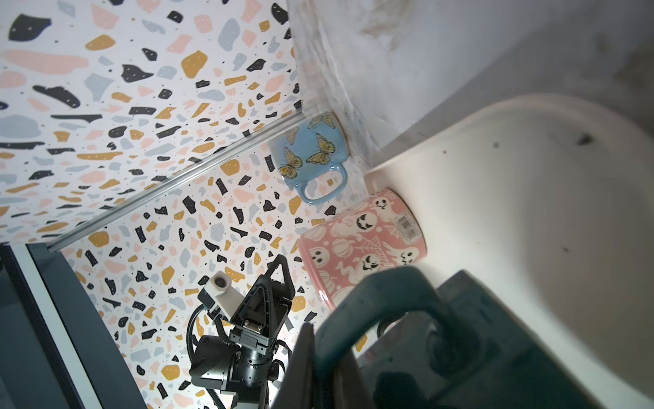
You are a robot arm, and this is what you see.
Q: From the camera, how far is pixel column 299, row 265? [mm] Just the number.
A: 810
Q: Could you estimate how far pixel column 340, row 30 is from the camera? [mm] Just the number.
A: 210
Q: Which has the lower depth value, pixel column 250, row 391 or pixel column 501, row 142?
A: pixel column 501, row 142
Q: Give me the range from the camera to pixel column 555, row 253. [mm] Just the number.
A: 97
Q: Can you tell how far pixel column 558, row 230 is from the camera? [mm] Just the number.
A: 92
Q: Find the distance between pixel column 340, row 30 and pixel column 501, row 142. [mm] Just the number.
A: 177
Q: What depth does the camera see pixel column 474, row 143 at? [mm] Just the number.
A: 112
